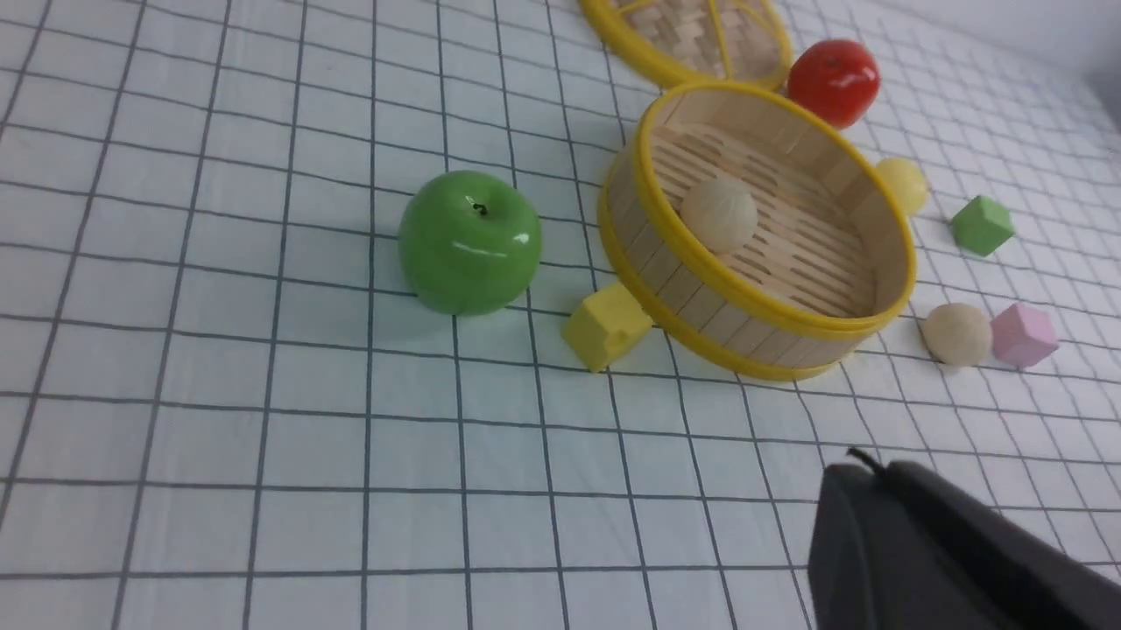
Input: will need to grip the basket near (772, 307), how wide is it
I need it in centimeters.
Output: Somewhere near 20.2 centimeters.
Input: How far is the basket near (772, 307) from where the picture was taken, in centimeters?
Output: Roughly 46.9 centimeters.
